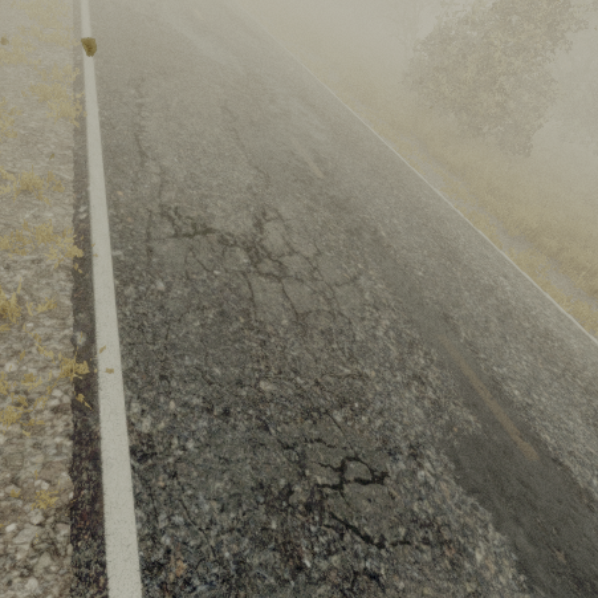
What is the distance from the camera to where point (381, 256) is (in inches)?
235

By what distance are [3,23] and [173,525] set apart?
31.2 feet

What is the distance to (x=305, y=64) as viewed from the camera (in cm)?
1588

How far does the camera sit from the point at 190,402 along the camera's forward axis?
10.3ft

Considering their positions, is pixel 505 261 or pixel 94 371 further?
pixel 505 261

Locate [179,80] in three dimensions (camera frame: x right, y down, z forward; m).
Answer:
(-2.42, -4.42, 8.14)

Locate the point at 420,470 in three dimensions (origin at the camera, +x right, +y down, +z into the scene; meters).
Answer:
(0.95, 1.34, 3.55)

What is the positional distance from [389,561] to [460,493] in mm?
947

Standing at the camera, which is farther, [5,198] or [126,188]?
[126,188]

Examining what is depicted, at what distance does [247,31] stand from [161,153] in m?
12.2

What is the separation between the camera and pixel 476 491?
3.64m

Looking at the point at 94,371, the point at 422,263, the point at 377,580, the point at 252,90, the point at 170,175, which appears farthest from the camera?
the point at 252,90

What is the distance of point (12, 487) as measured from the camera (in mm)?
2418

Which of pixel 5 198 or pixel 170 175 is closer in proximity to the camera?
pixel 5 198

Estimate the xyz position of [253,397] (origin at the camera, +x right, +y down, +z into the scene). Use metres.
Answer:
(-0.37, 0.77, 3.40)

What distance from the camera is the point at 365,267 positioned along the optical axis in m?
5.57

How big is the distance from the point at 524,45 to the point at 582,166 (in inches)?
534

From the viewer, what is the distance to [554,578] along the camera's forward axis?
336cm

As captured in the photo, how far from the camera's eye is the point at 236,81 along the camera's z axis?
9514mm

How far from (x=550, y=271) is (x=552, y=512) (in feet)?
22.1

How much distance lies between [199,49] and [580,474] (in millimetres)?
11283

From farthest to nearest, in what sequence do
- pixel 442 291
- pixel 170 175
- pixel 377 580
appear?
pixel 442 291 > pixel 170 175 > pixel 377 580

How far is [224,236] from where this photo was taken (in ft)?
15.8
